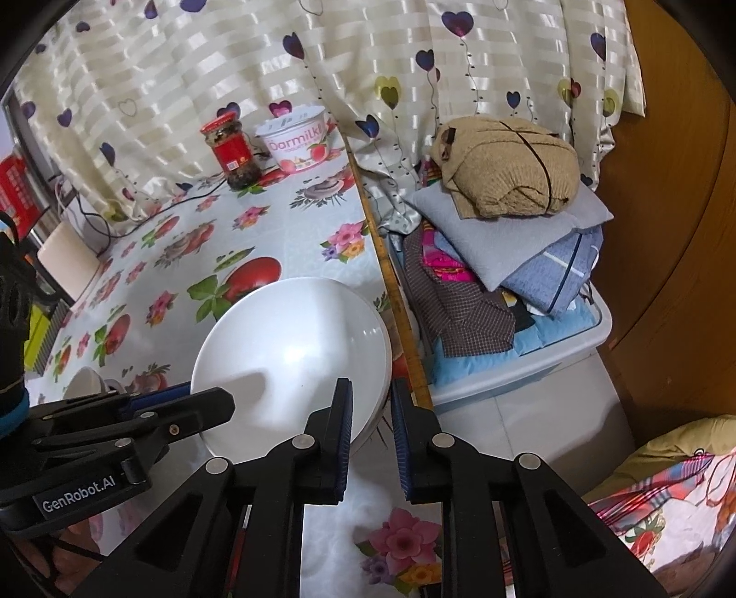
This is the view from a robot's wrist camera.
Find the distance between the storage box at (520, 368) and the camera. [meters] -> 0.471 m
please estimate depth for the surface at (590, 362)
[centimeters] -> 72.9 cm
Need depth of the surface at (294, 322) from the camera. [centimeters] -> 17.3 cm
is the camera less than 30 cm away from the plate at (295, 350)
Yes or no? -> yes
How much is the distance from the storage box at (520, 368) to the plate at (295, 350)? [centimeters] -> 45.3 cm
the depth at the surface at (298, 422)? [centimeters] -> 16.0 cm
